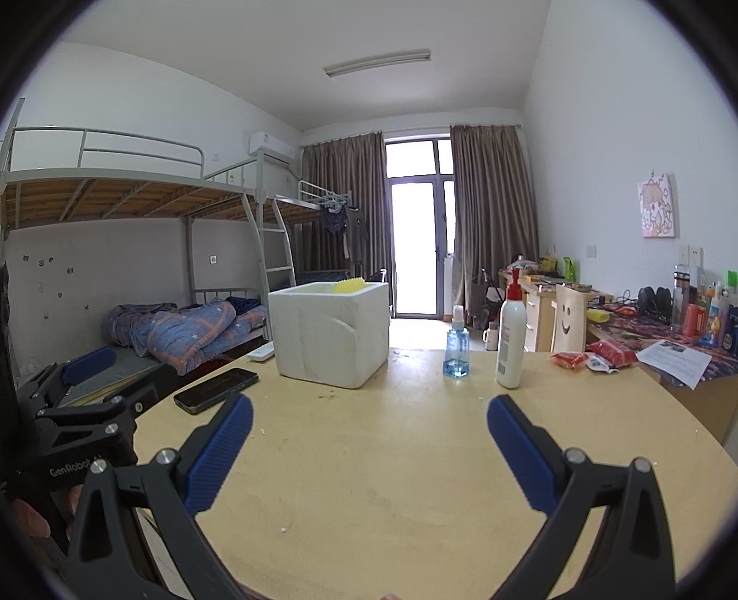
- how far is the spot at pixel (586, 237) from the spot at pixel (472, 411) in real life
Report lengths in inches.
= 85.5
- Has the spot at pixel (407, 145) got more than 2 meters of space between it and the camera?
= yes
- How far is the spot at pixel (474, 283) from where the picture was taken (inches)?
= 132.5
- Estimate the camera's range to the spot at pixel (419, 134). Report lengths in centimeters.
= 339.4
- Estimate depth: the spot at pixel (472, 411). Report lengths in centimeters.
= 37.5
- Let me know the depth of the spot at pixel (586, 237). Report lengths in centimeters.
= 168.9
